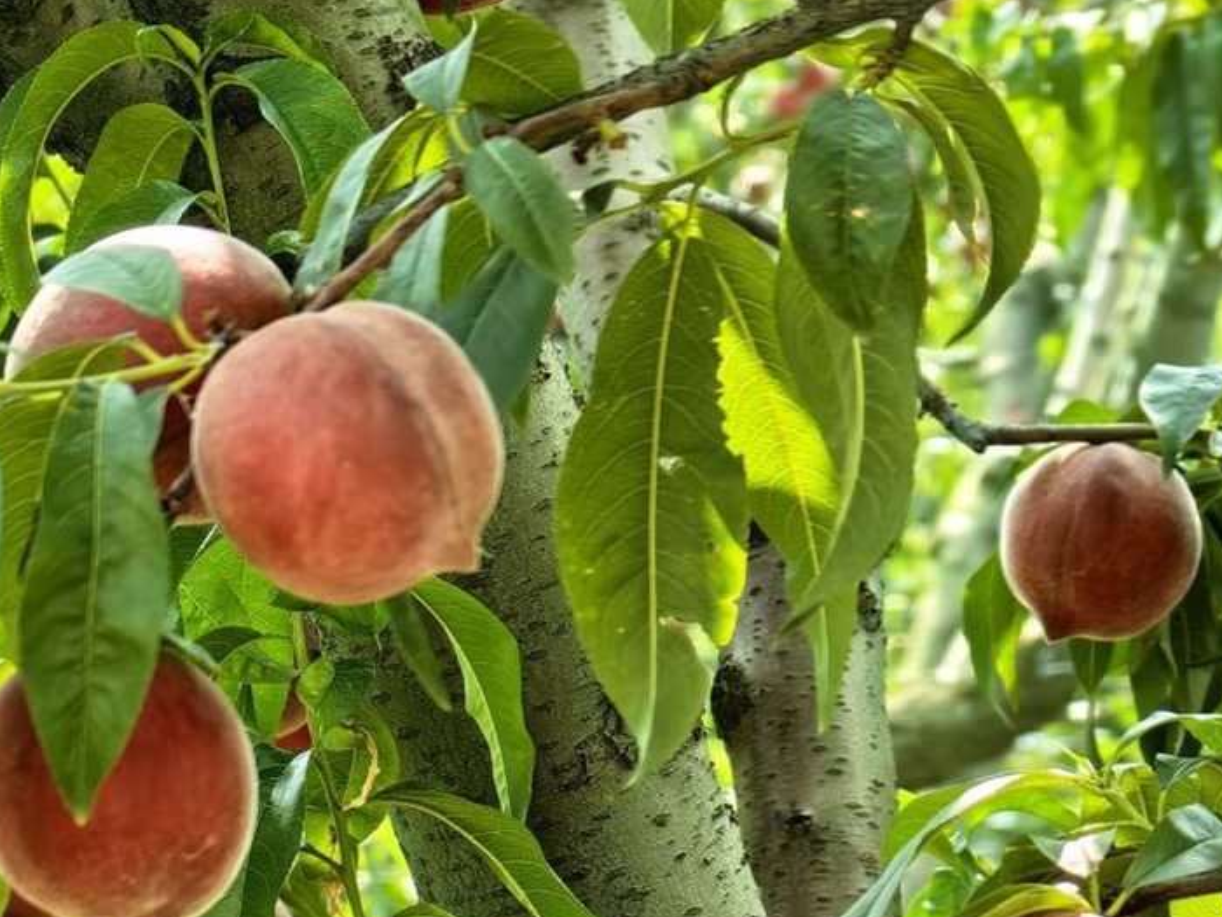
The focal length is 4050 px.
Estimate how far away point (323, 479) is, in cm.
81.0
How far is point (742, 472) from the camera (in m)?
0.934
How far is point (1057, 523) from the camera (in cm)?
128.3
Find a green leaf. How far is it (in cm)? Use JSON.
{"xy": [655, 500], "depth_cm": 91.3}
